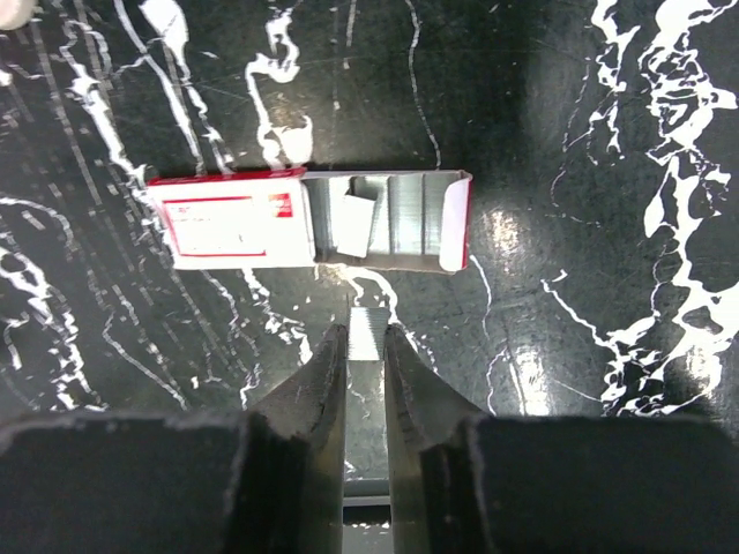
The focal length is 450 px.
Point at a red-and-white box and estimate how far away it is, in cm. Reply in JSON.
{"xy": [306, 218], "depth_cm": 18.0}
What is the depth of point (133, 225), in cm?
20.9
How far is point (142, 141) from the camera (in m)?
0.187
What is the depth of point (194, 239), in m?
0.194
